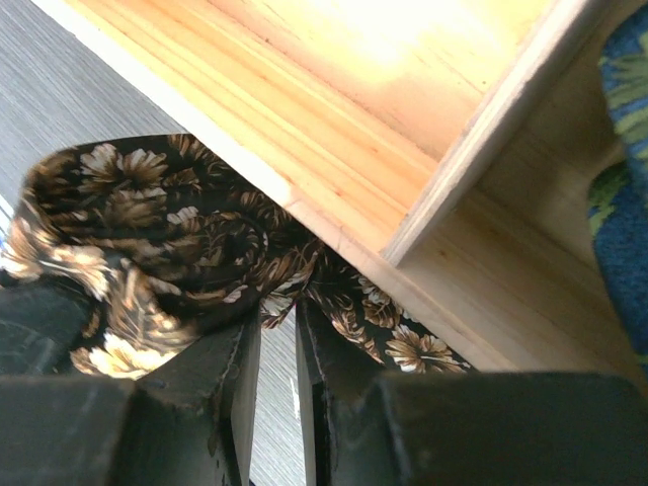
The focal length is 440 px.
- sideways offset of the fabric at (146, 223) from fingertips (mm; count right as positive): -32
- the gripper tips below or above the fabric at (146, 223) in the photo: below
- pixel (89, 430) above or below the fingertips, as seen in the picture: below
